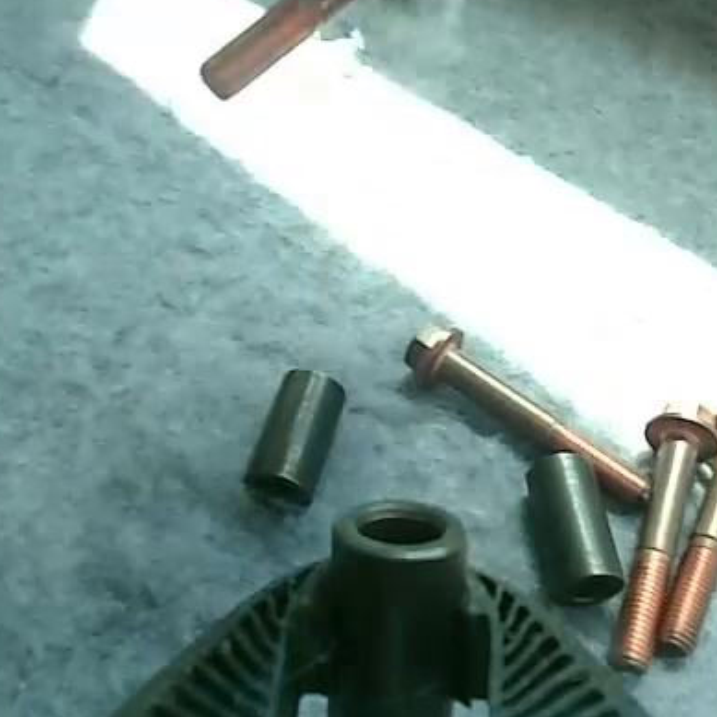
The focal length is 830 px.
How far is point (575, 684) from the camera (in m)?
0.10
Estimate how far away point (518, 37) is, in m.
0.35
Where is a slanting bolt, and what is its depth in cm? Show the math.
Position in the image: (681, 434)
Endpoints: (649, 663), (687, 404)
Span in the image = sqrt((687 - 649)**2 + (663 - 404)**2) = 262 px
Physical span ~ 6.9 cm
Distance from the camera = focal length * physical span / span in the image = 830 * 6.9 / 262 = 21.9 cm
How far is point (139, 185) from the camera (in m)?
0.28
